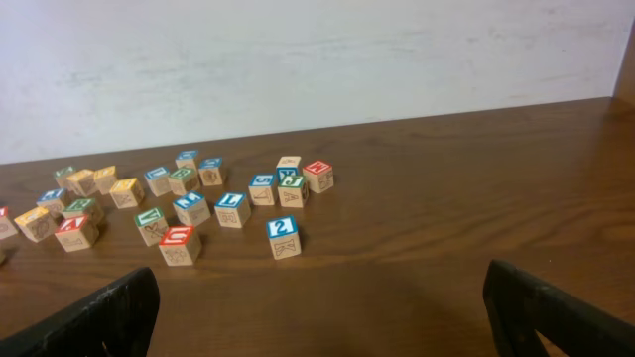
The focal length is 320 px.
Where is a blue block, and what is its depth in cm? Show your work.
Position in the image: (284, 231)
Edge pixels: (279, 217), (288, 255)
Apparent size = √((288 - 279)² + (255 - 217)²) = 39 px
Real size ≈ 4.1 cm
Distance = focal length · real size / apparent size = 320 · 4.1 / 39 = 33.6 cm
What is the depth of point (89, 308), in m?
0.07
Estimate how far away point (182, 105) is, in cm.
59.2
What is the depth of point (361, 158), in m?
0.50
